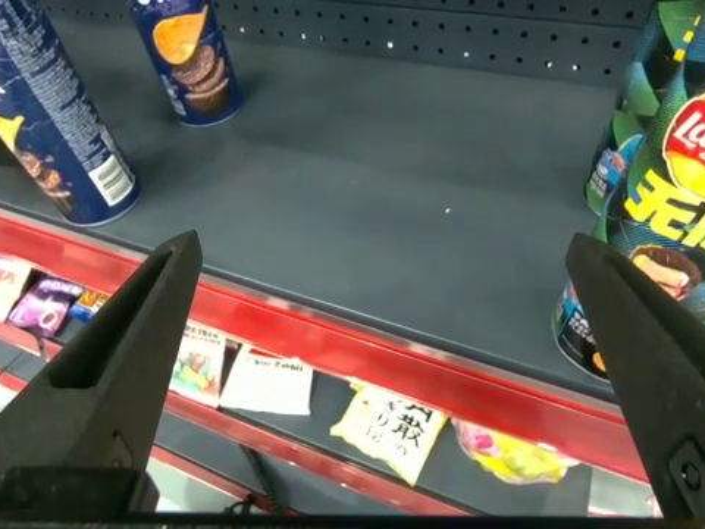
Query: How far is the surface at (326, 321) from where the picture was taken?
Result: 30.6 cm or so.
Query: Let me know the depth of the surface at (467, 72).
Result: Roughly 46.0 cm from the viewpoint.
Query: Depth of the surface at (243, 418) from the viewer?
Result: The camera is 70.6 cm from the surface at (243, 418).
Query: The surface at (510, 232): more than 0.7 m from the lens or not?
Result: no
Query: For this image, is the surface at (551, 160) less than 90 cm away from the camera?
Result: yes
